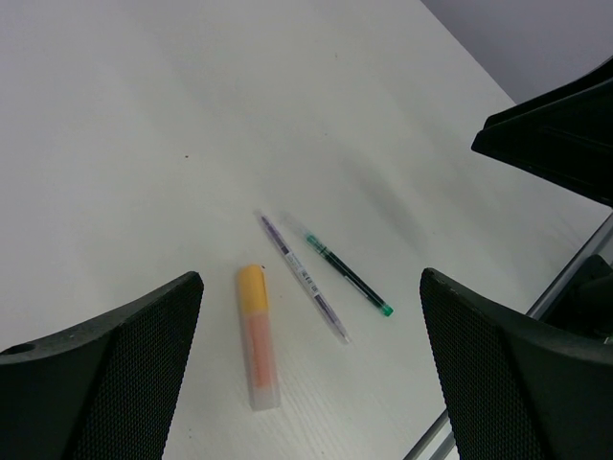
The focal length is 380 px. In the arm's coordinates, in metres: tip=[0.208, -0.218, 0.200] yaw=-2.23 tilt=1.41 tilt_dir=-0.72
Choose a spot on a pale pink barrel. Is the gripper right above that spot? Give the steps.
Pale pink barrel: at (259, 359)
Where the gripper would land: (234, 365)
Gap right in the image ≈ 0.018 m
Gap up in the image ≈ 0.003 m
Image right, in the arm's axes = (cos(yaw), sin(yaw)) = (cos(-2.23), sin(-2.23)) = (-0.612, -0.790)
Image up, in the arm's axes = (-sin(yaw), cos(yaw)) = (0.790, -0.612)
Move = gap right × image right + gap up × image up = 0.018 × (-0.612, -0.790) + 0.003 × (0.790, -0.612) = (-0.009, -0.016) m
Target = tip + move = (0.208, -0.218) + (-0.009, -0.016) = (0.199, -0.234) m
Length of the move = √((-0.009)² + (-0.016)²) = 0.018 m
Lined up (within 0.02 m)? 0.018 < 0.02, so yes
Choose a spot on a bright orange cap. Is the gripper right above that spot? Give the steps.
Bright orange cap: at (251, 290)
Where the gripper would land: (234, 365)
Gap right in the image ≈ 0.006 m
Gap up in the image ≈ 0.059 m
Image right, in the arm's axes = (cos(yaw), sin(yaw)) = (cos(-2.23), sin(-2.23)) = (-0.612, -0.790)
Image up, in the arm's axes = (-sin(yaw), cos(yaw)) = (0.790, -0.612)
Move = gap right × image right + gap up × image up = 0.006 × (-0.612, -0.790) + 0.059 × (0.790, -0.612) = (0.043, -0.041) m
Target = tip + move = (0.208, -0.218) + (0.043, -0.041) = (0.251, -0.259) m
Length of the move = √(0.043² + (-0.041)²) = 0.059 m
Lined up (within 0.02 m)? 0.059 ≥ 0.02, so no
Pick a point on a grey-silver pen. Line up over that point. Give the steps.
Grey-silver pen: at (305, 277)
Where the gripper would land: (234, 365)
Gap right in the image ≈ 0.058 m
Gap up in the image ≈ 0.083 m
Image right, in the arm's axes = (cos(yaw), sin(yaw)) = (cos(-2.23), sin(-2.23)) = (-0.612, -0.790)
Image up, in the arm's axes = (-sin(yaw), cos(yaw)) = (0.790, -0.612)
Move = gap right × image right + gap up × image up = 0.058 × (-0.612, -0.790) + 0.083 × (0.790, -0.612) = (0.030, -0.097) m
Target = tip + move = (0.208, -0.218) + (0.030, -0.097) = (0.238, -0.315) m
Length of the move = √(0.030² + (-0.097)²) = 0.102 m
Already lined up (within 0.02 m)? 0.102 ≥ 0.02, so no
